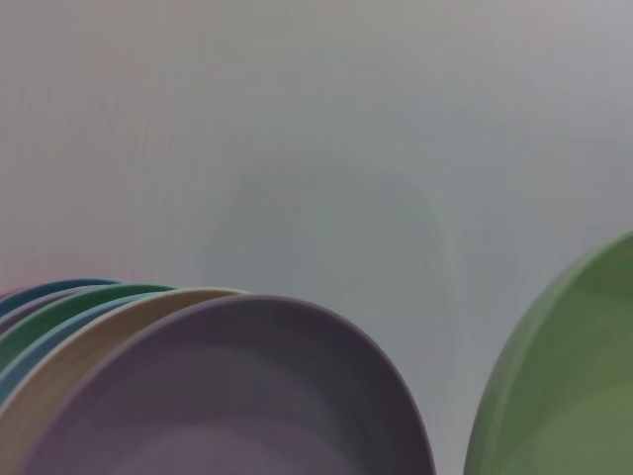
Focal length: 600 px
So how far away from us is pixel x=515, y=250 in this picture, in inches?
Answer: 21.2 inches
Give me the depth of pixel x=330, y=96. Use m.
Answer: 0.496 metres
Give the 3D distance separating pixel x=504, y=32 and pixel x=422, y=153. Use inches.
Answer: 5.6 inches
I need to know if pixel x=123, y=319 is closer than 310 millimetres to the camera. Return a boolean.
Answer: True
